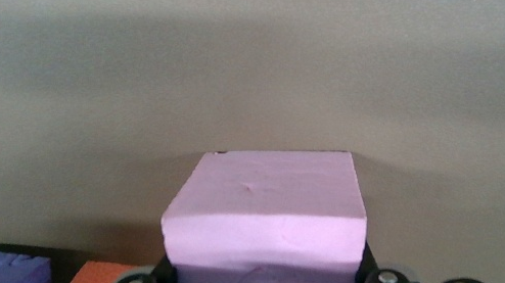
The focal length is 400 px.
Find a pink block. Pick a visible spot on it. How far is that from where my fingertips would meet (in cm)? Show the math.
Where the fingertips would meet: at (272, 238), depth ≈ 16.4 cm
Pink block: at (266, 228), depth ≈ 11.1 cm
Forward = object depth - fingertip depth = 11.1 - 16.4 = -5.3 cm
Right of the fingertips ≈ 0.2 cm
Down from the fingertips ≈ -2.2 cm
Straight-line distance = √(forward² + right² + down²) = √((-5.3)² + 0.2² + (-2.2)²) = 5.7 cm
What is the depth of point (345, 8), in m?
0.16
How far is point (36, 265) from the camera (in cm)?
18.2
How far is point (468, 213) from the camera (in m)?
0.18
